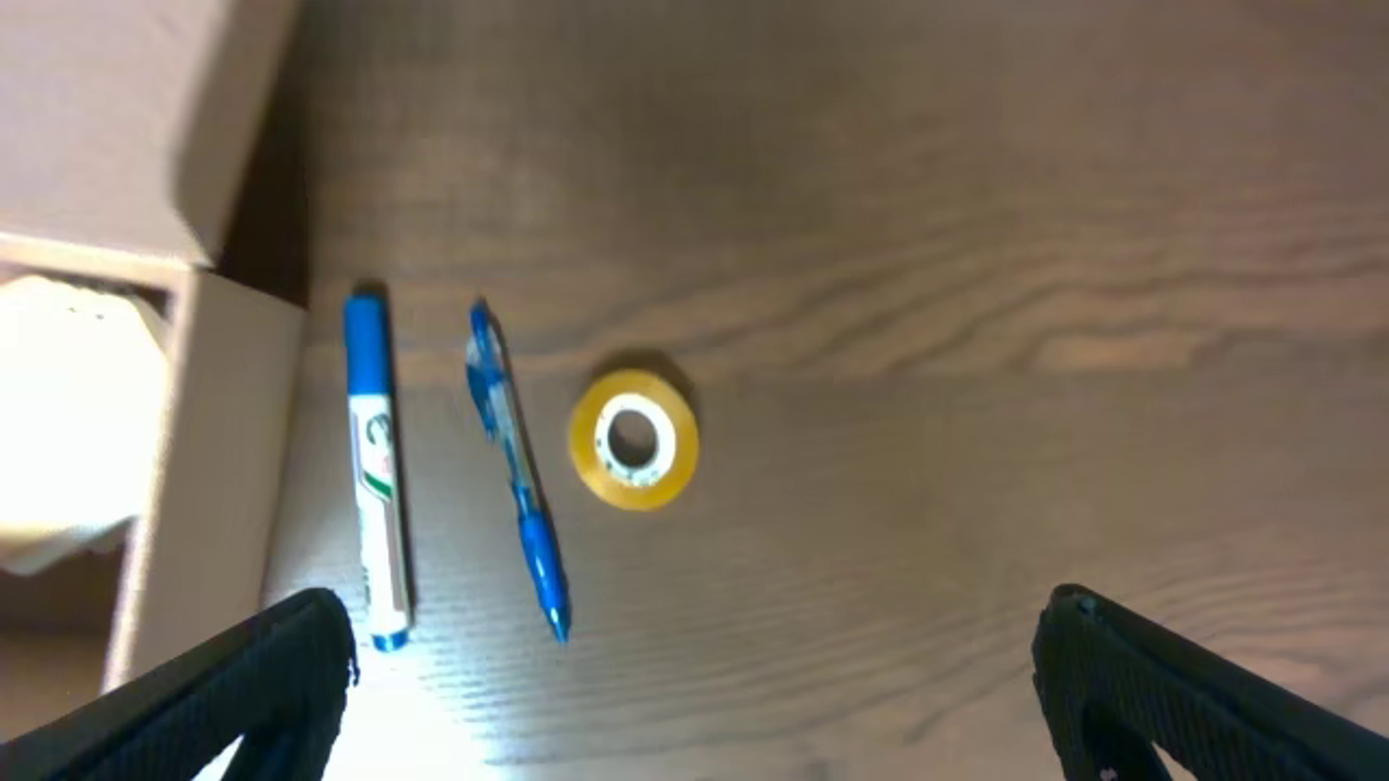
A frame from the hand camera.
The blue pen at pixel [489, 380] is how far from the camera? -> Around 28.8 centimeters
Does the tape roll at pixel [634, 487] measure wider than 2.9 centimeters across? -> Yes
Measure the blue pen at pixel [489, 380] to the tape roll at pixel [634, 487], straight line. -> Around 7.4 centimeters
What's the distance from my viewpoint to the tape roll at pixel [634, 487]? -> Around 29.4 centimeters
